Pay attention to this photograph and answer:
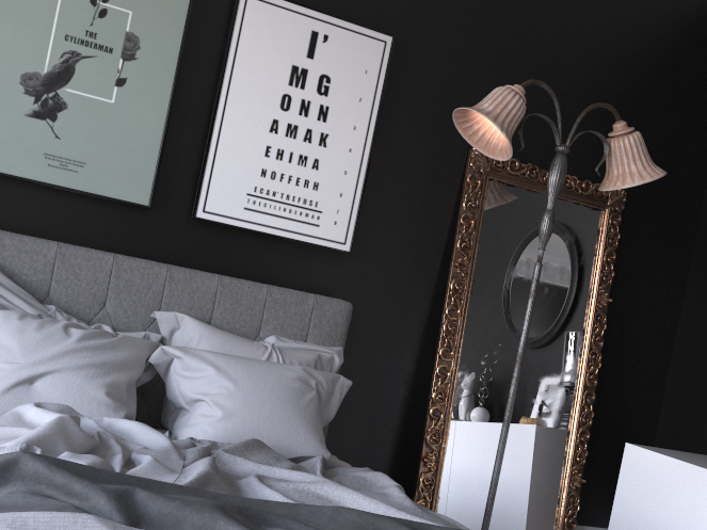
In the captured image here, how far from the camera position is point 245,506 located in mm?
2408

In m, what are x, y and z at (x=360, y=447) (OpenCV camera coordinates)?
(0.04, 0.91, 4.67)

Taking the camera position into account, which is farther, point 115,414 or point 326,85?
point 326,85

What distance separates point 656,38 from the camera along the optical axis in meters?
5.24

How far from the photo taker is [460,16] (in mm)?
4778

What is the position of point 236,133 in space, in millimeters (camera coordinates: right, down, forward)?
(-529, -590, 4319)

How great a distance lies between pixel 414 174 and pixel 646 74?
154 centimetres

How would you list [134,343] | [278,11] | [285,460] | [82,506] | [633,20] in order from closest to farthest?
[82,506] → [285,460] → [134,343] → [278,11] → [633,20]

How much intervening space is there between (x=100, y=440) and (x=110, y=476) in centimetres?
58

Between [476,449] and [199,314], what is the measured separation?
159 cm

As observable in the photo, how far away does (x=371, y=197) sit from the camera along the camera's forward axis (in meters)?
4.64

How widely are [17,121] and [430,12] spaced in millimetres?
2022

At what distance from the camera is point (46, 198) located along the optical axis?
13.3ft

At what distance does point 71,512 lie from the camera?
201 centimetres

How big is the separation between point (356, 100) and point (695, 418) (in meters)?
2.54

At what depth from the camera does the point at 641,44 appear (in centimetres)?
521

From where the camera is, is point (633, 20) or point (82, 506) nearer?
point (82, 506)

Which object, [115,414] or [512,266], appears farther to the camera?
[512,266]

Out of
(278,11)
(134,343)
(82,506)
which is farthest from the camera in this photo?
(278,11)

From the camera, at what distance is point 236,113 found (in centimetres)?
431

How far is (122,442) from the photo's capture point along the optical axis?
2.94 meters

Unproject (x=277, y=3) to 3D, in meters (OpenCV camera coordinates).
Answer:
(-0.34, -1.18, 4.37)

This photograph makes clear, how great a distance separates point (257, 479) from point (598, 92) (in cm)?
322
